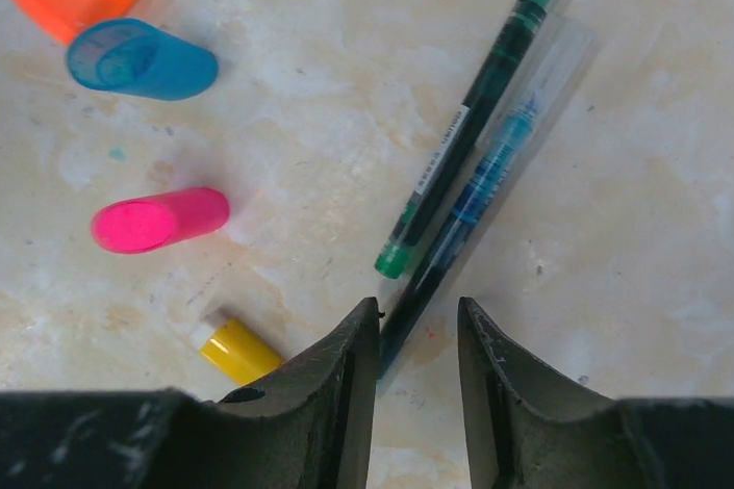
The arm's lateral step to align the jaws with the pink cap near 141,224 is 0.08 m left.
The gap between the jaw tips and the green pen near 435,176 is about 0.04 m.
